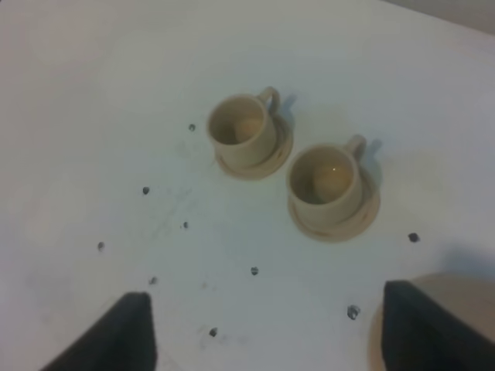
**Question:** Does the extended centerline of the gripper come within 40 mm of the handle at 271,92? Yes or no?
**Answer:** yes

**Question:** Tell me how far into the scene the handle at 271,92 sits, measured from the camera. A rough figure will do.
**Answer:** approx. 411 mm

